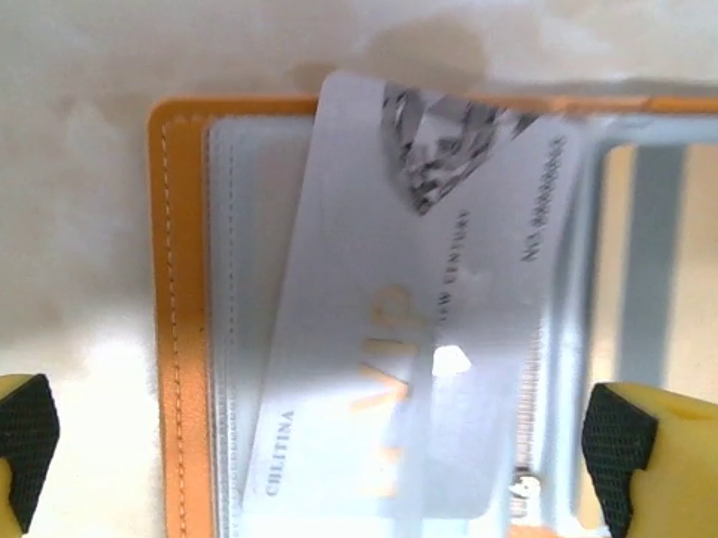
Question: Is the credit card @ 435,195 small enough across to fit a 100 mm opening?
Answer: Yes.

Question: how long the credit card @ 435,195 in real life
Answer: Approximately 88 mm.

